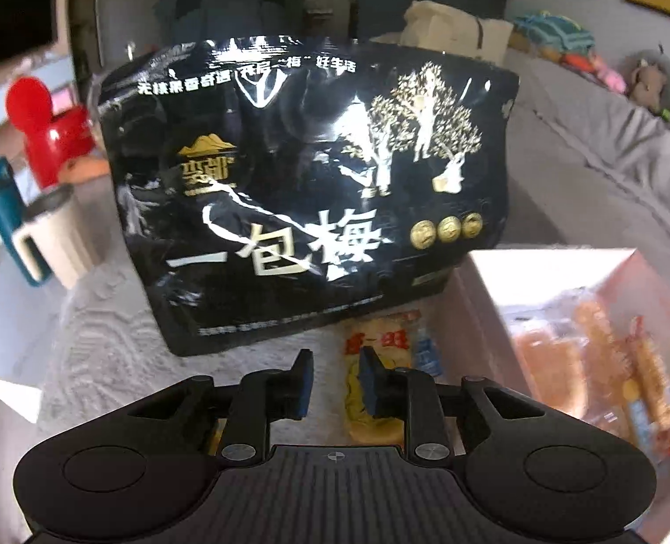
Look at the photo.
relative depth pixel (478, 20) wrt pixel (609, 366): 0.897 m
distance from camera to pixel (185, 76): 0.109 m
farthest of pixel (224, 396) and pixel (221, 304): pixel (221, 304)
true distance pixel (478, 20) to pixel (185, 76): 1.599 m
distance camera to pixel (370, 270): 0.192 m
pixel (229, 23) distance from lens: 1.162 m
Distance (pixel (609, 366), pixel (224, 396)): 0.239 m
pixel (229, 23) / pixel (221, 304) distance: 1.613 m
